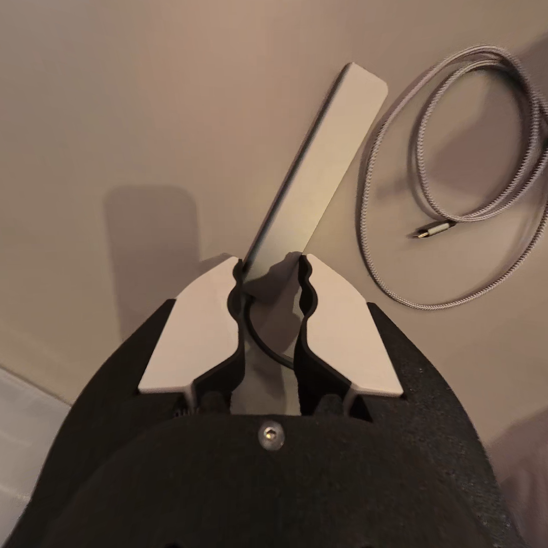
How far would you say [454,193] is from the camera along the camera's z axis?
15.7cm

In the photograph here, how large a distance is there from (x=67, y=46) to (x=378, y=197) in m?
0.18

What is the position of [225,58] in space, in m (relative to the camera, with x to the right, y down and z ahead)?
(-0.025, -0.113, 0.120)

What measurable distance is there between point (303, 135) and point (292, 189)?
0.03 m

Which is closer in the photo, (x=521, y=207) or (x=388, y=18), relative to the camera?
(x=388, y=18)

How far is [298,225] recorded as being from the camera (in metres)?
0.15

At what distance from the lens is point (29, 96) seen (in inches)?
4.40

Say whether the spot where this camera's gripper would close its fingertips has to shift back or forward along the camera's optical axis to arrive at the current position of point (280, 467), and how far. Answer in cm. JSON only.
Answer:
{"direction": "back", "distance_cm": 9.9}

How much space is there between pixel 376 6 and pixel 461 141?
92 mm

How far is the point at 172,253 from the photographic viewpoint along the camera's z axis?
14.0 cm

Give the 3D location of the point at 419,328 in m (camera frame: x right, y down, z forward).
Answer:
(0.114, 0.043, 0.181)

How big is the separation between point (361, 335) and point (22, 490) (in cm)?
16.9

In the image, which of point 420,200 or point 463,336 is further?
point 463,336

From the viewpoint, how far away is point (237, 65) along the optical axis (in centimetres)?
12.1

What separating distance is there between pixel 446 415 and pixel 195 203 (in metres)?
0.14

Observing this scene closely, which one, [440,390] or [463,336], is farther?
[463,336]

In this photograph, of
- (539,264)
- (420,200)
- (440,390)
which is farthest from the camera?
(539,264)

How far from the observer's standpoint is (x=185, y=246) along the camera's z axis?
14.0 centimetres

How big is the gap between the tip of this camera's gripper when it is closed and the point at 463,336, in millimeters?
174

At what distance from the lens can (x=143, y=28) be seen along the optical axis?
11.2 centimetres

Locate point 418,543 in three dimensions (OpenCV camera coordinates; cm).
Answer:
(2.3, 4.3, 3.7)

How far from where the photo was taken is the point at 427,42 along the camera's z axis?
0.433 ft

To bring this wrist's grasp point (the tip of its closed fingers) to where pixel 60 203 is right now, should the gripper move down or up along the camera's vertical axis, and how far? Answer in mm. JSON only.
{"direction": "up", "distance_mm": 30}

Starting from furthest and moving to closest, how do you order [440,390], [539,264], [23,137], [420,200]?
[539,264] > [420,200] > [23,137] > [440,390]

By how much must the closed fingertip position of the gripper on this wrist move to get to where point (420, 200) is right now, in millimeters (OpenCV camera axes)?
(100, -41, 11)

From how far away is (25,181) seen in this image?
0.393ft

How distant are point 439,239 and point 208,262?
0.531 ft
